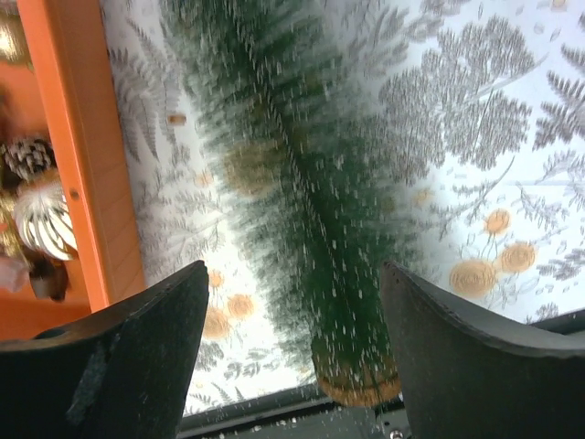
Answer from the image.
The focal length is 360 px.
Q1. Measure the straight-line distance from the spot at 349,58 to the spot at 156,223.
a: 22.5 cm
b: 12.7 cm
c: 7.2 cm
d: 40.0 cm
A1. a

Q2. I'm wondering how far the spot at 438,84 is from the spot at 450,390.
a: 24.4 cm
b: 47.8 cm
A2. a

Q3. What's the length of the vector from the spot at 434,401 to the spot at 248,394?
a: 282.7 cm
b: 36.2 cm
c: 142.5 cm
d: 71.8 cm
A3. b

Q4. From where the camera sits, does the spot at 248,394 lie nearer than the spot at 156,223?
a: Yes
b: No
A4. b

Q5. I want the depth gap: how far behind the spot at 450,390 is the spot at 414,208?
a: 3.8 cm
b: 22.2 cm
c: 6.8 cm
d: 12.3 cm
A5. b

